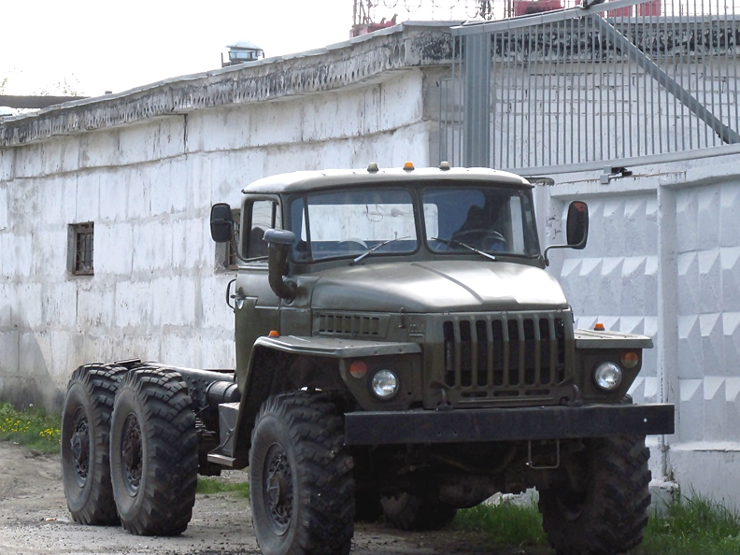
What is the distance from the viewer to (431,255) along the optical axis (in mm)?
14052

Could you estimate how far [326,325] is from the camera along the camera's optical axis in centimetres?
1367

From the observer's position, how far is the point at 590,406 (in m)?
12.7

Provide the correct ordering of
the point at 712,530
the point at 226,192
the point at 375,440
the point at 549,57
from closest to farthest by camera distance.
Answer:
the point at 375,440, the point at 712,530, the point at 549,57, the point at 226,192

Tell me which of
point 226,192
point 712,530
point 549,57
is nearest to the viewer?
point 712,530

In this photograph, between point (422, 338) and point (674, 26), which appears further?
point (674, 26)

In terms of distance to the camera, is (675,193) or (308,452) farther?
(675,193)

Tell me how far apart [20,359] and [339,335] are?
16.8 meters

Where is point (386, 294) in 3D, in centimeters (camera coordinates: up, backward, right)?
(-9, -1294, 9)

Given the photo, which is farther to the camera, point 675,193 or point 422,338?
point 675,193

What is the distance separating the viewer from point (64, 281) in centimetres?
2827

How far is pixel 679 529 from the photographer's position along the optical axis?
14.5 metres

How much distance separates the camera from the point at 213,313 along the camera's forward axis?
915 inches

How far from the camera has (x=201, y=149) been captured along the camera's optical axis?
948 inches

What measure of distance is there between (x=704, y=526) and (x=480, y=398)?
248 centimetres

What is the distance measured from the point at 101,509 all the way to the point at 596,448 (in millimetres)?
4703

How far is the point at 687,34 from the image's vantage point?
16044 millimetres

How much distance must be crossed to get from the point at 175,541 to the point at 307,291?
7.67 feet

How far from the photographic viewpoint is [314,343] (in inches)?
511

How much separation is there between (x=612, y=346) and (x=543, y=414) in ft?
2.69

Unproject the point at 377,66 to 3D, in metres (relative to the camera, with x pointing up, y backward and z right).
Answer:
(1.63, -19.15, 0.05)

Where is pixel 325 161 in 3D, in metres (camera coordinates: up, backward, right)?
(0.99, -21.09, -0.38)

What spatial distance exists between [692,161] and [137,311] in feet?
33.9
